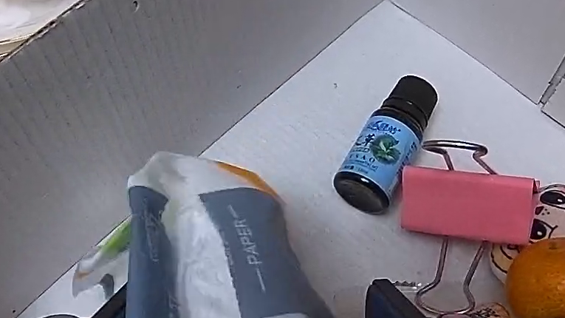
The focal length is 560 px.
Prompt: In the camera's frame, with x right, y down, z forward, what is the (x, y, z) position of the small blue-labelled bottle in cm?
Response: (4.9, -0.6, 21.3)

